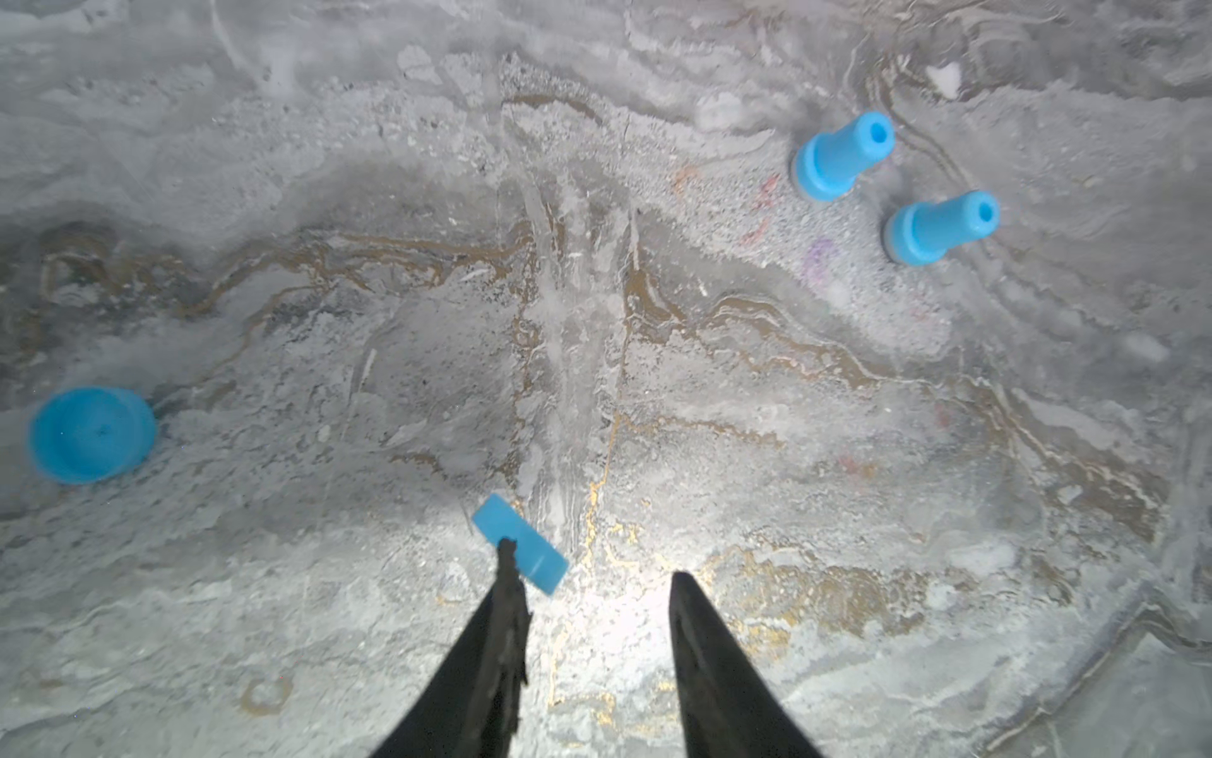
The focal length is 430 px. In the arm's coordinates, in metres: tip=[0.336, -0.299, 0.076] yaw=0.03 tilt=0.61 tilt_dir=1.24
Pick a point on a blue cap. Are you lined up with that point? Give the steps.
Blue cap: pixel (95, 440)
Going straight down, the gripper lands at: (557, 520)
Offset right in the image ≈ -0.135 m
Offset up in the image ≈ 0.030 m
Image right, in the arm's axes = (cos(yaw), sin(yaw)) = (cos(0.03), sin(0.03)) = (1.000, 0.030)
Image up, in the arm's axes = (-sin(yaw), cos(yaw)) = (-0.030, 1.000)
Move = offset right × image right + offset up × image up = -0.135 × (1.000, 0.030) + 0.030 × (-0.030, 1.000) = (-0.136, 0.026) m
Goal = tip + move = (0.336, -0.299) + (-0.136, 0.026) = (0.200, -0.273) m
Length of the move = √((-0.136)² + 0.026²) = 0.138 m
Lined up (within 0.02 m)? 0.138 ≥ 0.02, so no
